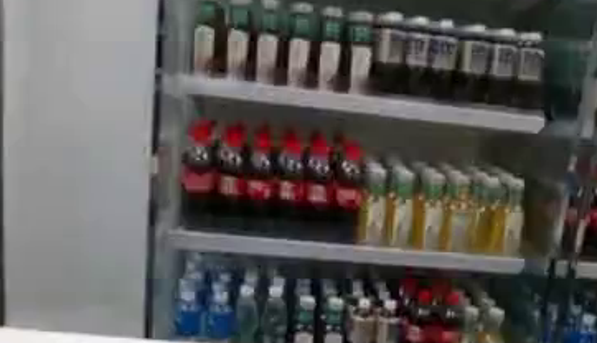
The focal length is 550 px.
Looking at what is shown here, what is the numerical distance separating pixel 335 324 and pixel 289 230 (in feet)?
0.878

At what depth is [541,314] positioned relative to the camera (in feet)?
4.244

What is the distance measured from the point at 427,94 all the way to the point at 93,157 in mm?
1110

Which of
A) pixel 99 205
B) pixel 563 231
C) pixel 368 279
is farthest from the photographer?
pixel 99 205

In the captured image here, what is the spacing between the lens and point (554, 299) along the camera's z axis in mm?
1277

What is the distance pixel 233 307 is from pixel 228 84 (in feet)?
1.751

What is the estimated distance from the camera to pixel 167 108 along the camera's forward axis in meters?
1.232

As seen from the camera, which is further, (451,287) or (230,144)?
(451,287)

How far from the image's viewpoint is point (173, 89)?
1250mm

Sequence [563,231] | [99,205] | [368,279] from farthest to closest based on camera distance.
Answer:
1. [99,205]
2. [368,279]
3. [563,231]

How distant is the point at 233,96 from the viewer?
4.235 feet

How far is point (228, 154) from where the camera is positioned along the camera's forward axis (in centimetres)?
131.3

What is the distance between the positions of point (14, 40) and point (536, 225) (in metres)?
1.659

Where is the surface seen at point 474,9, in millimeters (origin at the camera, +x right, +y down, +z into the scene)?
(501, -460, 1566)

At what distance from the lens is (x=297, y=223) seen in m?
1.355

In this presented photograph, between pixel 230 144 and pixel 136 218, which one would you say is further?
pixel 136 218

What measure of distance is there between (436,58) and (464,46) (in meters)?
0.076

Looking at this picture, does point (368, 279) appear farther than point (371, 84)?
Yes

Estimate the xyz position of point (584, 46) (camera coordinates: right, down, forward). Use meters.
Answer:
(0.650, -0.282, 1.225)

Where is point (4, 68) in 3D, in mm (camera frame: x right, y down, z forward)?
(-932, -322, 1807)

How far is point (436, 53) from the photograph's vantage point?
1.331m

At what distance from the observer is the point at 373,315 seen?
134.2 cm

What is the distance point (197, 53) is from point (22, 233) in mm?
1018
